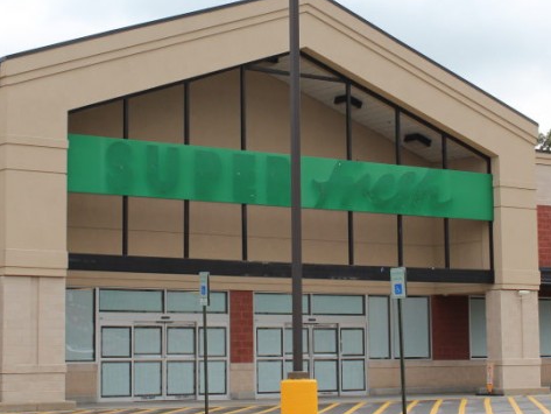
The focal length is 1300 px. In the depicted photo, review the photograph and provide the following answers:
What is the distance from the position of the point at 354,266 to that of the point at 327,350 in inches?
122

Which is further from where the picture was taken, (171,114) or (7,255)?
(171,114)

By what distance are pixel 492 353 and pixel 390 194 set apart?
5.18 m

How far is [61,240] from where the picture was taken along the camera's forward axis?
91.2 feet

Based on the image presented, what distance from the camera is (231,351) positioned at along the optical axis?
32936mm

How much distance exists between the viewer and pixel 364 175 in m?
33.1

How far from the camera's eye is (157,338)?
3186cm

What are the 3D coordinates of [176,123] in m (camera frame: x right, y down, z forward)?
(-2.47, -2.09, 32.36)

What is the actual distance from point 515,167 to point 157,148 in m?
10.9

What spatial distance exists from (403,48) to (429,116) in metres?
1.92

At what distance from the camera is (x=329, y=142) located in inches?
1374

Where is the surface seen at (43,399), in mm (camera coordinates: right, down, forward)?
(-4818, 3991, 27200)

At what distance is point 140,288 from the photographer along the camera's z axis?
104ft

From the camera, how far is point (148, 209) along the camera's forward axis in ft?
105

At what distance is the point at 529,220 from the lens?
35497 mm

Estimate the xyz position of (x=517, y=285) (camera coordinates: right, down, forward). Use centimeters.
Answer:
(649, 209, 3490)

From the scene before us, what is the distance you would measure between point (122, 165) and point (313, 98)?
7.44 metres

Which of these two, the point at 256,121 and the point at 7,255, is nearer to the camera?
the point at 7,255

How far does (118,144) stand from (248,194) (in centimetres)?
360

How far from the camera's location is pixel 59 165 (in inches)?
1093
